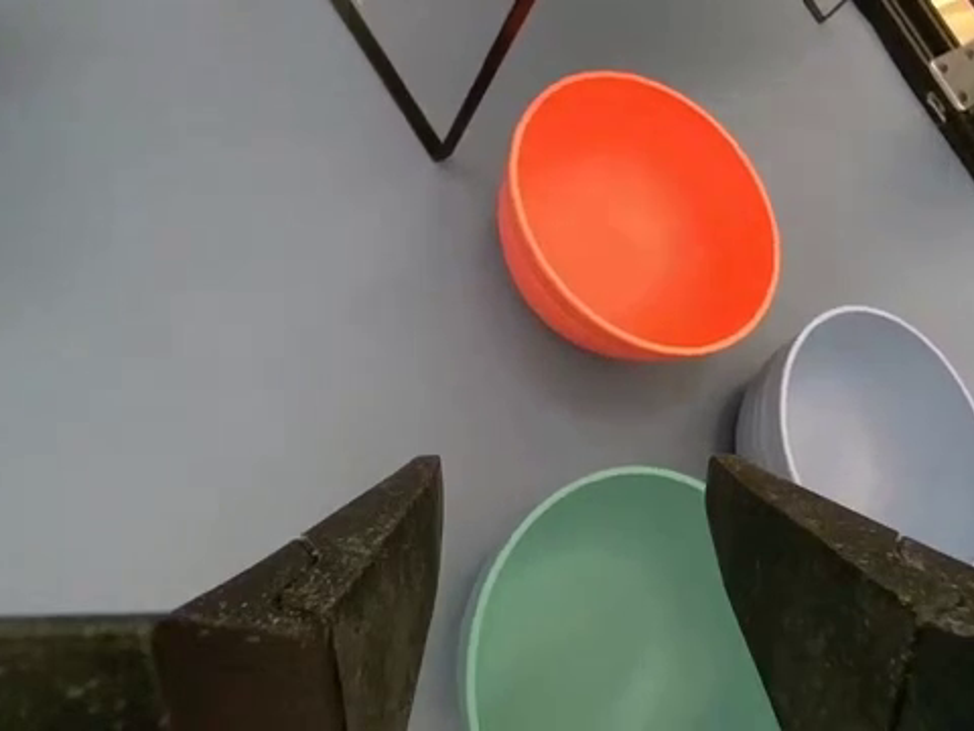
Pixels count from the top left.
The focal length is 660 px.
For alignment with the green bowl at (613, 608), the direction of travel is right.
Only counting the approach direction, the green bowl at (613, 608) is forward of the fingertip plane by 6.1in.
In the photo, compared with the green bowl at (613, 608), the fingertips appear higher.
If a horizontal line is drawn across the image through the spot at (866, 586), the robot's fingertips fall above it.
